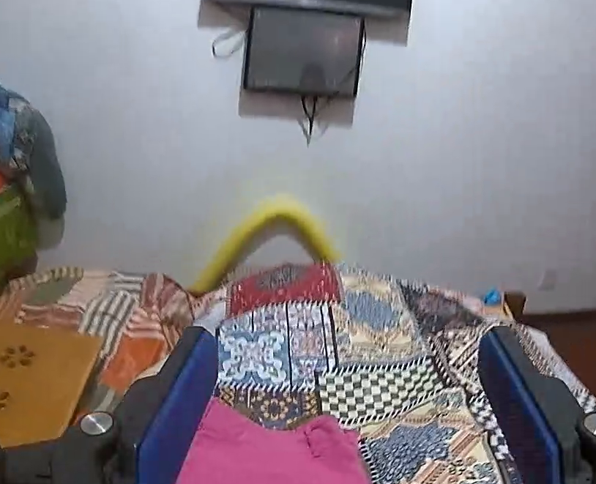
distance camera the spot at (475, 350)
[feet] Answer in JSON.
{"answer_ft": 2.5}

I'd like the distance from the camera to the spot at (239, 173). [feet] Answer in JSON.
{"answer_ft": 5.4}

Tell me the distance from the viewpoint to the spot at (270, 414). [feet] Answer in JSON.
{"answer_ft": 2.2}

